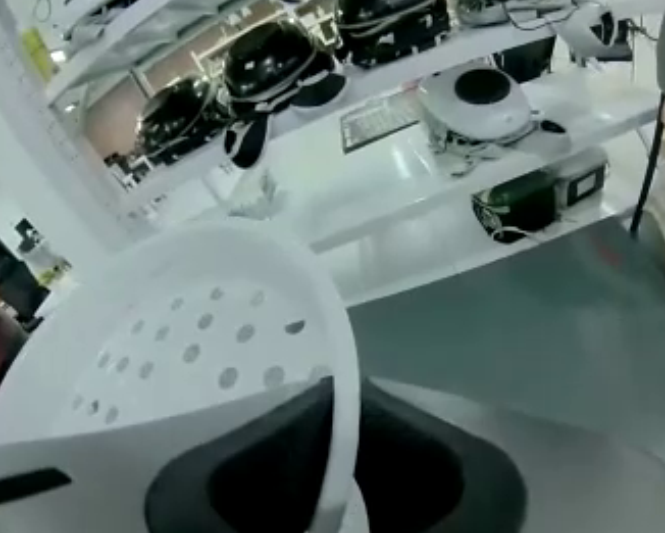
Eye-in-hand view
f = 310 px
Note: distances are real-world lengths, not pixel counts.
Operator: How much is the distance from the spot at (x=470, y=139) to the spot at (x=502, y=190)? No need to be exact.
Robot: 13 inches.
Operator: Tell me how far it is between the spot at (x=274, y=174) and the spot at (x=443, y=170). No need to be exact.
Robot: 38 inches.
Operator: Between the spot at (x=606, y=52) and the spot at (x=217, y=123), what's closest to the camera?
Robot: The spot at (x=606, y=52).
